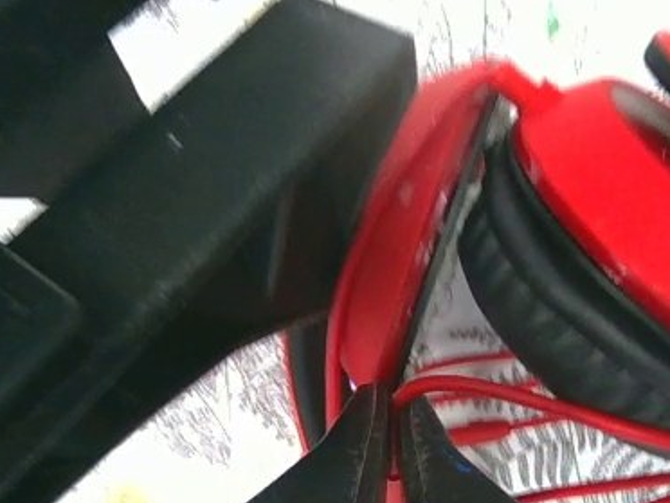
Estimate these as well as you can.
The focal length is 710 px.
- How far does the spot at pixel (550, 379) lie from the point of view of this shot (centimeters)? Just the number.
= 12.5
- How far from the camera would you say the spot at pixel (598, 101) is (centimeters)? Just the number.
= 12.5
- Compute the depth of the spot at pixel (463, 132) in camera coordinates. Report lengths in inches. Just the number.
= 5.3
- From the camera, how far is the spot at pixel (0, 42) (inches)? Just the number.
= 2.6
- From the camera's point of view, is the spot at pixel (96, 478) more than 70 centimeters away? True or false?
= false
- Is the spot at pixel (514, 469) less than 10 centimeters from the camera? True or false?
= false
